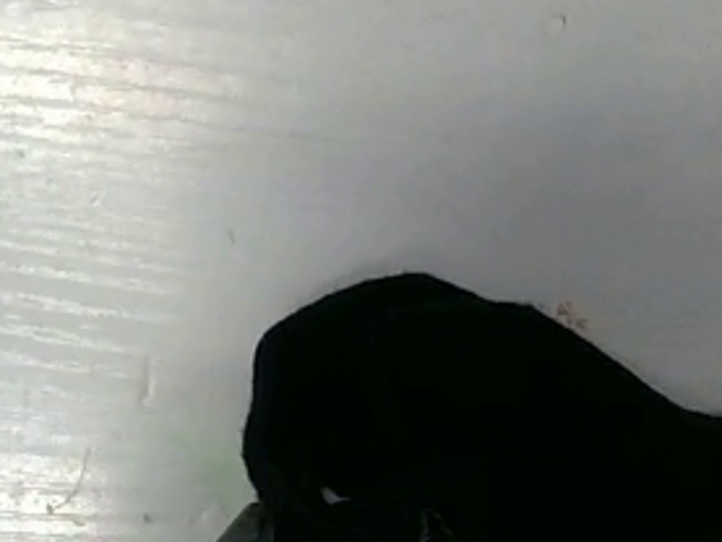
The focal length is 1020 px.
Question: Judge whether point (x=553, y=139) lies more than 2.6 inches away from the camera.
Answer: Yep.

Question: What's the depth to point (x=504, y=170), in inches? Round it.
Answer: 7 inches.

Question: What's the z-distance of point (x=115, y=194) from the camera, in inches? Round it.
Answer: 6 inches.

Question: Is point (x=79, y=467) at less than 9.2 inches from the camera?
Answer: Yep.

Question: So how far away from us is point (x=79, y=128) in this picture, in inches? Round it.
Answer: 6 inches.

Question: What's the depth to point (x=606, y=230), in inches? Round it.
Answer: 7 inches.

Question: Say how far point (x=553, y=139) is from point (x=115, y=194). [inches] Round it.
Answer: 3 inches.

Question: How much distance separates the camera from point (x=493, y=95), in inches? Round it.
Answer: 6 inches.

